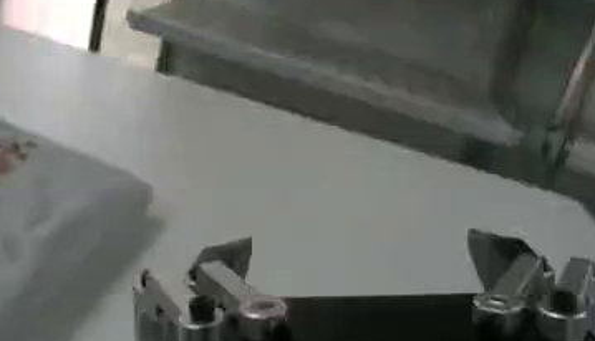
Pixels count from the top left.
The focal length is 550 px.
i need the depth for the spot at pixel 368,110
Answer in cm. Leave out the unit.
152.8
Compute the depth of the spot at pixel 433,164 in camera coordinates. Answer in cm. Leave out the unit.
64.8
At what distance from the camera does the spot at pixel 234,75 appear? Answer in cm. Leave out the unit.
156.2
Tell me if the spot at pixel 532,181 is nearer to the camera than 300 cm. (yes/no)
Yes
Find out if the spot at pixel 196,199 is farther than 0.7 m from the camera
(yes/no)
No
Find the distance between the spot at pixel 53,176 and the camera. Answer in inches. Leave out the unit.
13.5
